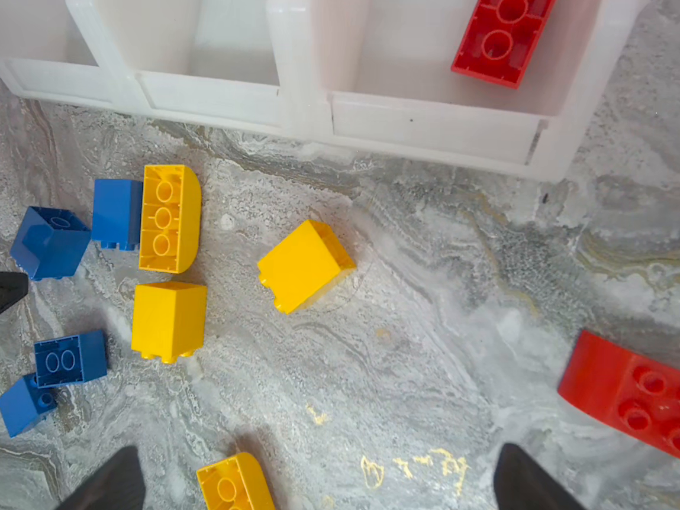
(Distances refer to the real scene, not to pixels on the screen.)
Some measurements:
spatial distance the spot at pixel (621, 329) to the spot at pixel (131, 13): 0.295 m
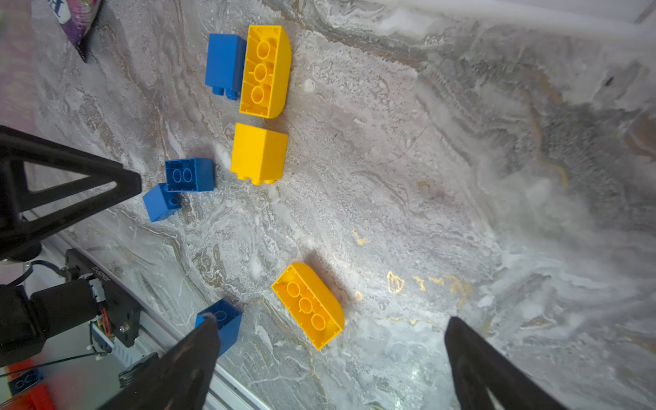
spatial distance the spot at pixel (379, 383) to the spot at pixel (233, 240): 0.189 m
